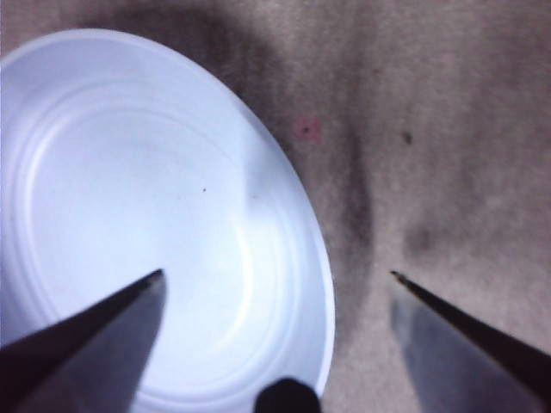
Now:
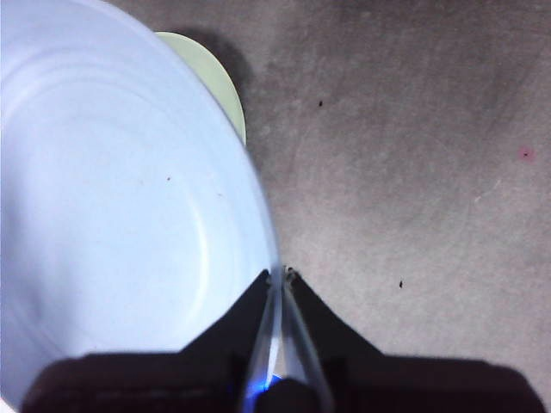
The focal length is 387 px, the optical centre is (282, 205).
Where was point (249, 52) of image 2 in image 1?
out of view
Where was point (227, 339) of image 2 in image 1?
on the gripper
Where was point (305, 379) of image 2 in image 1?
on the gripper
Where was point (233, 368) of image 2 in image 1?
on the gripper
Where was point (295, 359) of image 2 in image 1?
on the gripper
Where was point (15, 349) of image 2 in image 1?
out of view
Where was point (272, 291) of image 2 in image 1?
on the gripper
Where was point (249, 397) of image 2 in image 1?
on the gripper
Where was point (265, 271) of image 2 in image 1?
on the gripper
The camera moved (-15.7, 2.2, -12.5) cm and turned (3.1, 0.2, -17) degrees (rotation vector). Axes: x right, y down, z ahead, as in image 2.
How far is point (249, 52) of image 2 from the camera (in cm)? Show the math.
Same point in image 1: out of view, so can't triangulate
Depth ≈ 35.5 cm
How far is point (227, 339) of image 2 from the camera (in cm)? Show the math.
Same point in image 1: it moves with the camera, so can't triangulate
Depth ≈ 8.5 cm
